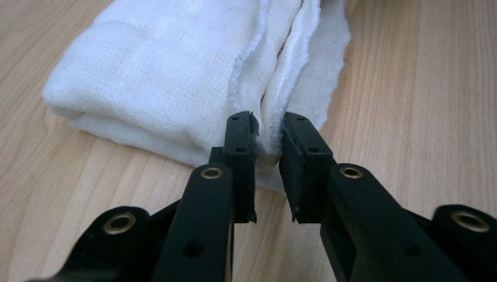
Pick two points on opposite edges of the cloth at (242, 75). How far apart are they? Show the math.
True span ≈ 12.5 cm
Edges: (88, 29), (328, 101)
Apparent span = √((328 - 88)² + (101 - 29)²) = 251 px
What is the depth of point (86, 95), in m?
0.11
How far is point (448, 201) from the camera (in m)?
0.12
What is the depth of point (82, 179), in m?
0.13
